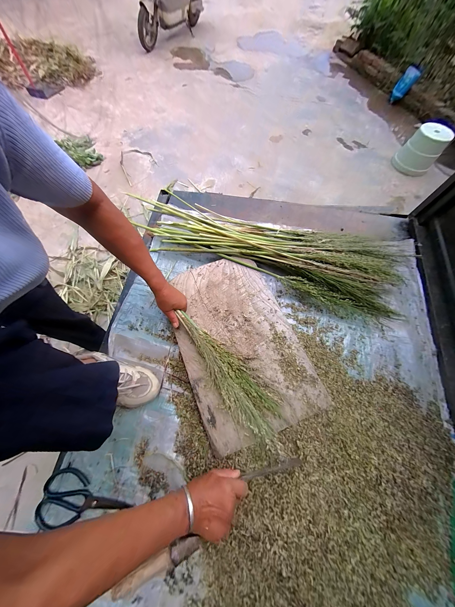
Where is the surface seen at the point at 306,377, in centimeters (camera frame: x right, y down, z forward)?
(19.9, 18.8, 49.2)

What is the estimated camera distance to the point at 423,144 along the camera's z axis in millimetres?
1798

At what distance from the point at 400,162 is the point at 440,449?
253.6 centimetres

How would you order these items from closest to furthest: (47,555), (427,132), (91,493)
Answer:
(47,555) → (91,493) → (427,132)

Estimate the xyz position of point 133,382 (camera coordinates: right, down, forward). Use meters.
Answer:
(-0.231, 0.194, 0.479)

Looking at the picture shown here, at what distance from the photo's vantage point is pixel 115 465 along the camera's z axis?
0.460 meters

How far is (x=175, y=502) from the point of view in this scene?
1.007 feet

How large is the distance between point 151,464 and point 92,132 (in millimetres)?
2524

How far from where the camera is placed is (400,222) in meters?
0.746

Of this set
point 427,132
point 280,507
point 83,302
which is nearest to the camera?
point 280,507

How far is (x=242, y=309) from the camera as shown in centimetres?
56.2

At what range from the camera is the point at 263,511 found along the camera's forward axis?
39.2 cm

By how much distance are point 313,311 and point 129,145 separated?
2.136m

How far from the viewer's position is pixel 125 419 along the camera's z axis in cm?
48.7

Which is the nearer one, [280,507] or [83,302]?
[280,507]

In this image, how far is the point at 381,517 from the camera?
418mm

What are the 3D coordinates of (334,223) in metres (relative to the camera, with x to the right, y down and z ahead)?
(0.400, -0.301, 0.729)

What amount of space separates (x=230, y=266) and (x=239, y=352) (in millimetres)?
265

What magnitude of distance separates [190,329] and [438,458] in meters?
0.672

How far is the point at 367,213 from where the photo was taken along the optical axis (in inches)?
30.12

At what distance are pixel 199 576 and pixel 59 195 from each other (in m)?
0.747

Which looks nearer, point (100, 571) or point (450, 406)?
point (100, 571)

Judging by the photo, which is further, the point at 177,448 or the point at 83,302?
the point at 83,302
